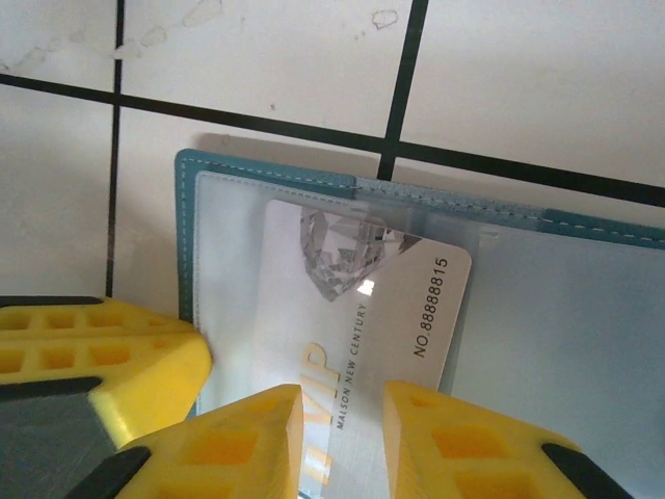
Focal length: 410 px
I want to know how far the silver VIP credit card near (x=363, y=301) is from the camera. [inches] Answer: Approximately 4.1 inches.
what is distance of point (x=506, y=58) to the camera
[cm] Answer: Approximately 9.2 centimetres.
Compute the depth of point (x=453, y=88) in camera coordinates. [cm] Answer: Approximately 9.7 centimetres.
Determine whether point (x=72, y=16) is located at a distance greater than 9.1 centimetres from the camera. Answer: Yes.
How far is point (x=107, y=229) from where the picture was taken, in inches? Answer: Approximately 6.1 inches.
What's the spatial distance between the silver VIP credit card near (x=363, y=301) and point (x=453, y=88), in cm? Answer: Approximately 5.6 centimetres.
